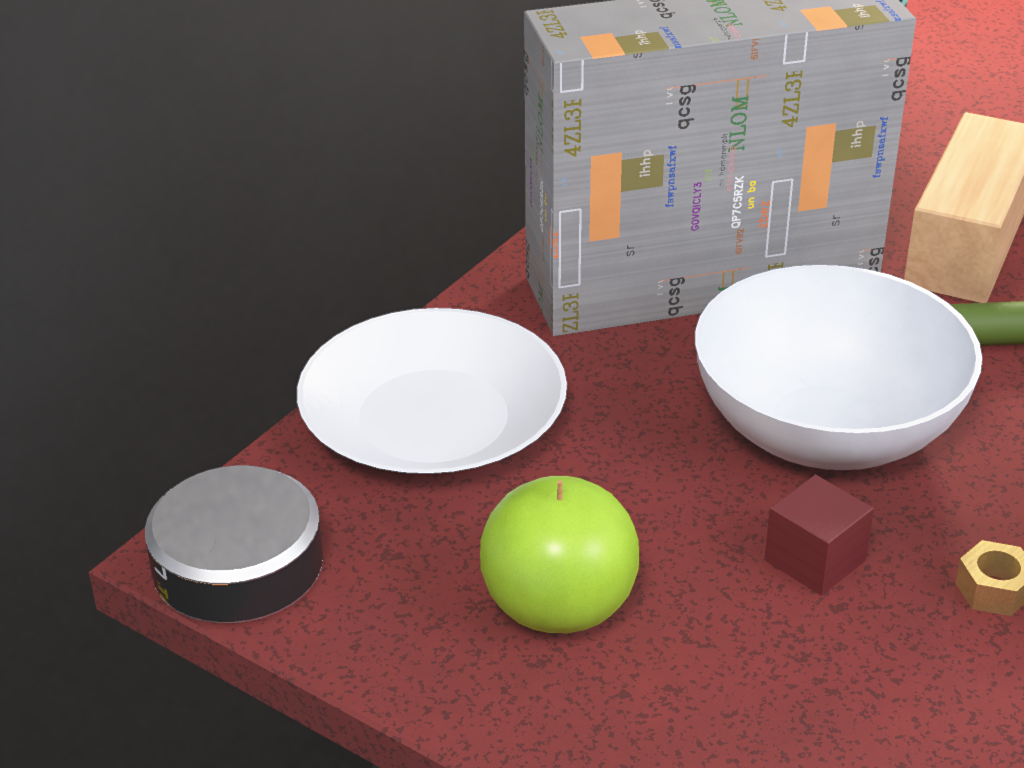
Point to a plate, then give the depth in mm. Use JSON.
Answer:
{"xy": [431, 390], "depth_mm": 988}

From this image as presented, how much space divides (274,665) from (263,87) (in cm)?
61.0

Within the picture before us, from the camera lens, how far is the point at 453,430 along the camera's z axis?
959mm

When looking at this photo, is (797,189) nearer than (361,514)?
No

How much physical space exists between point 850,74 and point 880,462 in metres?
0.224

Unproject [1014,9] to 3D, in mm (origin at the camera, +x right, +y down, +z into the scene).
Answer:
(393, -293, 1373)

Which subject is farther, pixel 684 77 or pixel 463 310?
pixel 463 310

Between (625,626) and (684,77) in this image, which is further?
(684,77)

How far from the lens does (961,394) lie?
89.6 cm

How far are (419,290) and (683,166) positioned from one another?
2.121ft

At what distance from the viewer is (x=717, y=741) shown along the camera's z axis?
78.8cm

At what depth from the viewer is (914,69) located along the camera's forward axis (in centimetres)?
129.5

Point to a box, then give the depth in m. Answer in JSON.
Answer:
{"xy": [704, 148], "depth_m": 0.980}

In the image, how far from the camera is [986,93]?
126.5 cm

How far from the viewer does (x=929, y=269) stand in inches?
41.59

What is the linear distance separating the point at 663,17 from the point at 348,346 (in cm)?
25.4

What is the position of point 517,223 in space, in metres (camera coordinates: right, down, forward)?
(0.005, -0.157, 1.712)

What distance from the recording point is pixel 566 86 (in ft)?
3.069

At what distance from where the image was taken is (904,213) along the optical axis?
113.8cm
